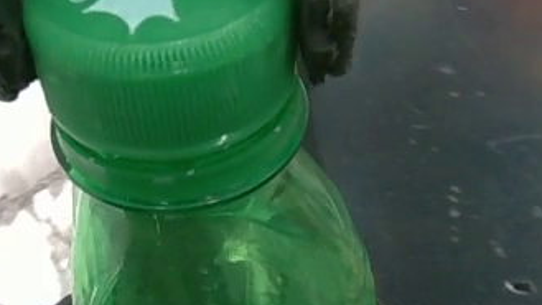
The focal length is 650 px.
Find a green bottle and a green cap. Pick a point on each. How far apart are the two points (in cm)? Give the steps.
Green bottle: at (223, 289), depth ~ 9.7 cm
Green cap: at (157, 17), depth ~ 6.3 cm
Difference in the image plane ~ 3.0 cm
Depth difference = 9.7 - 6.3 = 3.4 cm
Total distance = sqrt(difference in the image plane**2 + depth difference**2) = sqrt(3.0**2 + 3.4**2) = 4.5 cm
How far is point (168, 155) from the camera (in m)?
0.07
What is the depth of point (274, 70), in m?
0.07
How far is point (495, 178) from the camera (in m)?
0.48
